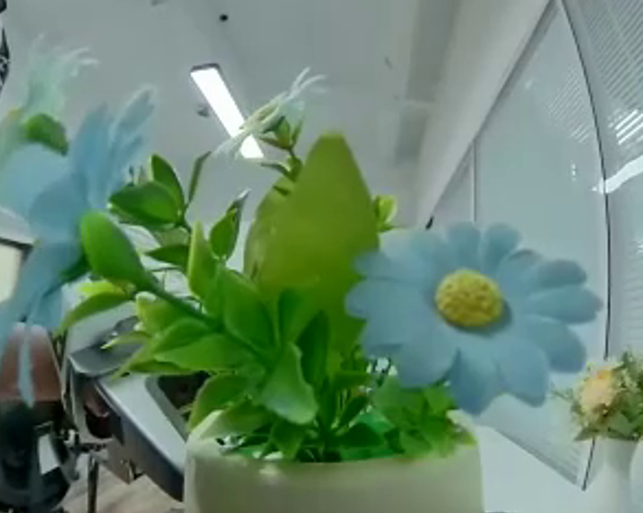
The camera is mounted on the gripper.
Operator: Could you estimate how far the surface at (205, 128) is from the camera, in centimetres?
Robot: roughly 290.0 centimetres
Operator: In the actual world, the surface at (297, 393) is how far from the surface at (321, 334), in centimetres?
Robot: roughly 1.7 centimetres
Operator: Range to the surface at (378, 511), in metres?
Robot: roughly 0.060 metres
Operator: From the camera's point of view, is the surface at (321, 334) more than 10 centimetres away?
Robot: nope
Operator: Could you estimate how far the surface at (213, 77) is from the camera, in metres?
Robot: roughly 1.879 metres
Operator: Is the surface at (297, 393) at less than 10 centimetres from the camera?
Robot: yep
